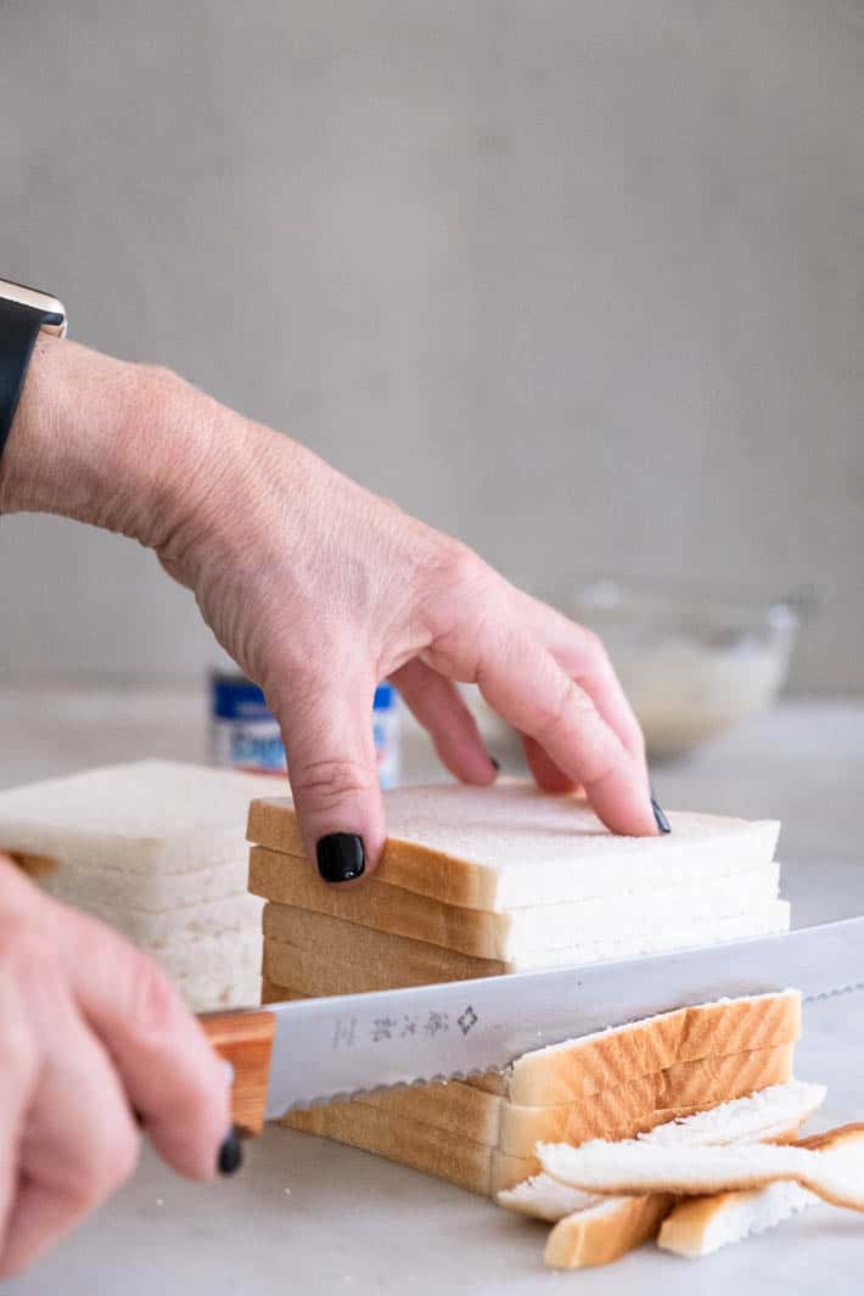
**Question:** I'm trying to figure out if the soft white bread located at (527, 845) or the white container with blue label is closer to the camera. Which? Reply in plain English.
**Answer:** The soft white bread, I think.

**Question:** what depth is the stack of bread slices located at (527, 921) at
(in mm) Reply in plain English.
**Answer:** Estimated at 601 mm.

**Question:** What width must the gripper clear to close on the stack of bread slices located at (527, 921) in mm? Reply in plain English.
**Answer:** roughly 108 mm

